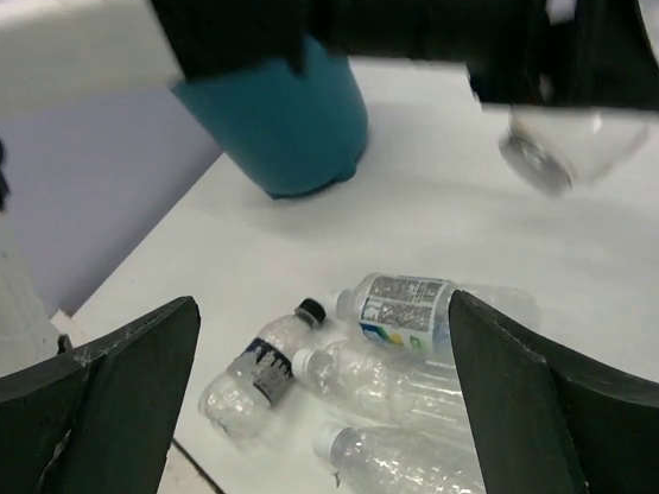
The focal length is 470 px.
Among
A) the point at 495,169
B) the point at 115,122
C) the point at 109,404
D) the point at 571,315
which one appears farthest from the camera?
the point at 115,122

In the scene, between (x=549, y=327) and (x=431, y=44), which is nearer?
(x=431, y=44)

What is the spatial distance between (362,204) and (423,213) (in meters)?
0.091

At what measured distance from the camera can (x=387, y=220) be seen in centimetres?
57.2

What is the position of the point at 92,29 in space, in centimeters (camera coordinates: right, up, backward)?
(-11.9, 10.9, -23.3)

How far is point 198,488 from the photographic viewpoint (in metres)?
0.458

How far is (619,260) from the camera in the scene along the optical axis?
1.333 feet

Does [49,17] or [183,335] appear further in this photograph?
[49,17]

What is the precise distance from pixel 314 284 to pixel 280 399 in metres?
0.141

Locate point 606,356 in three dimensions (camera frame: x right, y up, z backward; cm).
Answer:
(21.8, -8.6, -36.2)

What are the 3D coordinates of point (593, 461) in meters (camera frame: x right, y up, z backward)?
(0.037, -0.030, -0.064)

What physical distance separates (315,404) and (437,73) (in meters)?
0.537

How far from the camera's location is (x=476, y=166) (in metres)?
0.560

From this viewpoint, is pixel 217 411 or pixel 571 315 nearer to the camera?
pixel 571 315

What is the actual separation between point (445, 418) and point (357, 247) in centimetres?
23.6

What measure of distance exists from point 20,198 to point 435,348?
665 mm

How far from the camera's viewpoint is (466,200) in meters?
0.534

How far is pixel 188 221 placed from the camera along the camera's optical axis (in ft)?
2.588

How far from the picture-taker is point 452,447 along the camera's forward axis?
1.205 feet

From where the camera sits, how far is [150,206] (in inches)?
33.73

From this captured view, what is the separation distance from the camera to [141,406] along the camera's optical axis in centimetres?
10.6

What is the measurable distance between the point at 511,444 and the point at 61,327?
0.809 metres

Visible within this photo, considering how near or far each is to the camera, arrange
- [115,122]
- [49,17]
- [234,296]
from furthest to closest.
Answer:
[115,122]
[234,296]
[49,17]
